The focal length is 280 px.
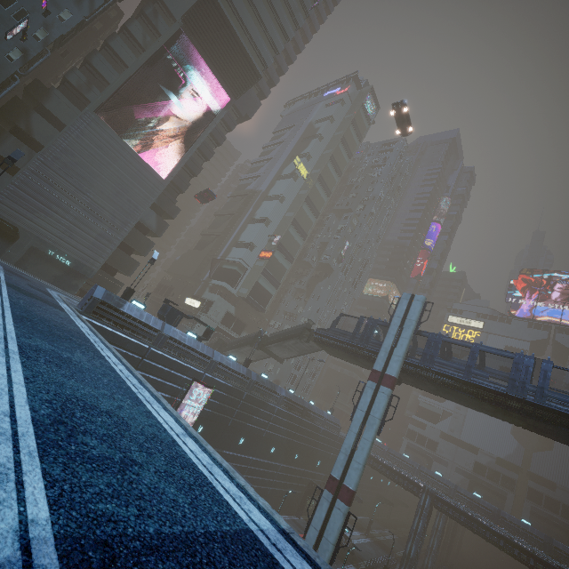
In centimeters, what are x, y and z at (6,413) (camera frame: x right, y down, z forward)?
(-366, 171, 375)

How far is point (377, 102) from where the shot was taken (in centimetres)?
7062

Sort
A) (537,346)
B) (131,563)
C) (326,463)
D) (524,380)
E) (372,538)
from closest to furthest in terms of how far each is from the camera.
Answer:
(131,563) → (524,380) → (326,463) → (372,538) → (537,346)

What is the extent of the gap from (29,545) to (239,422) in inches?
1206

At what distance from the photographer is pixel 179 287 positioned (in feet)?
192

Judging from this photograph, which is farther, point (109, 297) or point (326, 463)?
point (326, 463)

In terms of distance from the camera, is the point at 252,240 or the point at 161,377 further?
the point at 252,240

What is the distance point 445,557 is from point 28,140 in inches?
3582

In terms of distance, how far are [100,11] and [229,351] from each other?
127 ft

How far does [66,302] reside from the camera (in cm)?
1927

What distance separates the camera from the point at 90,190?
27312mm

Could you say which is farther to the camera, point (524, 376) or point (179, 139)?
point (179, 139)

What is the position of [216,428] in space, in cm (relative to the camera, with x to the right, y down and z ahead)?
(-676, 1435, 2827)

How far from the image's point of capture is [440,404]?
3078 inches

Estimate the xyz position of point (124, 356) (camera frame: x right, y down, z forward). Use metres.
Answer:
(-11.85, 5.29, 21.02)

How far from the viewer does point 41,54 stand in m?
26.1

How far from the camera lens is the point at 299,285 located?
2726 inches

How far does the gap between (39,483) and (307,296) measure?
66.8 meters

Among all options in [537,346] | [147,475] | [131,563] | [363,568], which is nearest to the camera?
[131,563]

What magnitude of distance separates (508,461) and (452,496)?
29.0 metres

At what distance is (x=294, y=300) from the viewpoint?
69375mm

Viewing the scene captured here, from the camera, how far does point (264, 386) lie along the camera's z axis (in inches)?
1289

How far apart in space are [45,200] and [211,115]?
29.9 m
